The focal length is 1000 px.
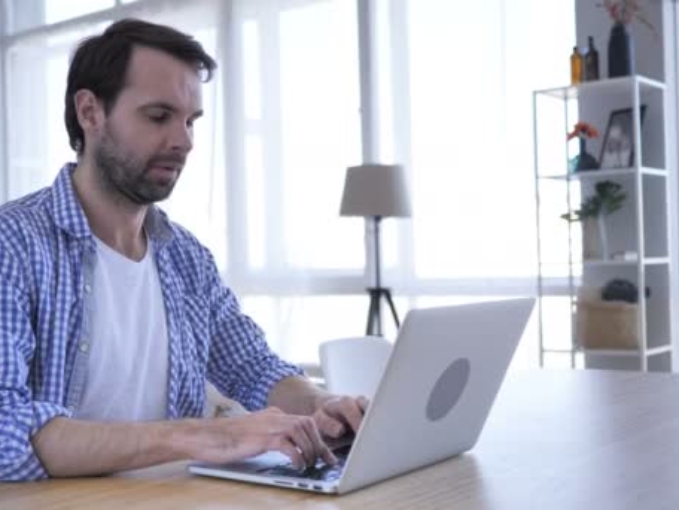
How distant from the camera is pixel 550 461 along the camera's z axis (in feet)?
4.37

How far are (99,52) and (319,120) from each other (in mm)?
3968

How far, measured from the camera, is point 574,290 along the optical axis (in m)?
4.71

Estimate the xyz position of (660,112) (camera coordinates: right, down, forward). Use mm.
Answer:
(1394, -618, 4374)

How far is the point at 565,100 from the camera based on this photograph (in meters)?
4.58

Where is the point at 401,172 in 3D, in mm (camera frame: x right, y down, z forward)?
(296, -396, 4794)

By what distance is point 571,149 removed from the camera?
4522 mm

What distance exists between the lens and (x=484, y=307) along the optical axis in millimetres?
1265

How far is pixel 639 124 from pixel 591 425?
2.86m

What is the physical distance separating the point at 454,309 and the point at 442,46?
13.5ft

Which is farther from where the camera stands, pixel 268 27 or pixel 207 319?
pixel 268 27

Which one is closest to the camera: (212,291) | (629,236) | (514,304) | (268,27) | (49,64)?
(514,304)

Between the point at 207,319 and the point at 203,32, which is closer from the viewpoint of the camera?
the point at 207,319

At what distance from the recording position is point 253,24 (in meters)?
5.92

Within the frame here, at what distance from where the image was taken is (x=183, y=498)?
1137 millimetres

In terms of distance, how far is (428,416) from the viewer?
125 centimetres

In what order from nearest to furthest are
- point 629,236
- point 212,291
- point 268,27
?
point 212,291
point 629,236
point 268,27

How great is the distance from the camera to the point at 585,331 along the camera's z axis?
13.7 ft

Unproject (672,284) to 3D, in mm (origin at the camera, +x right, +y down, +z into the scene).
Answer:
(1454, 127, 4399)

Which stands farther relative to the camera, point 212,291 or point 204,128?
point 204,128

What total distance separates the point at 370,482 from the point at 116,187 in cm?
75

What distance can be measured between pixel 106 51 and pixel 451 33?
362 centimetres

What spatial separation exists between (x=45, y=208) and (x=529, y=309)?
2.53ft
